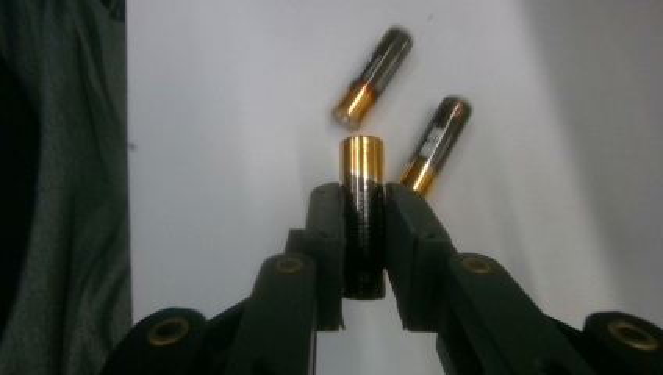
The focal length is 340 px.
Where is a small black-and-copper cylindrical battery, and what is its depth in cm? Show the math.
Location: (361, 153)
Opposite edges: (361, 136), (365, 299)
Apparent span = sqrt((365 - 361)^2 + (299 - 136)^2) = 163 px
Actual span ≈ 4.4 cm
Distance from the camera = focal length * actual span / apparent span = 340 * 4.4 / 163 = 9.2 cm
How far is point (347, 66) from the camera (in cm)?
15.5
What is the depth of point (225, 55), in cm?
15.4
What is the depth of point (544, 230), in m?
0.142
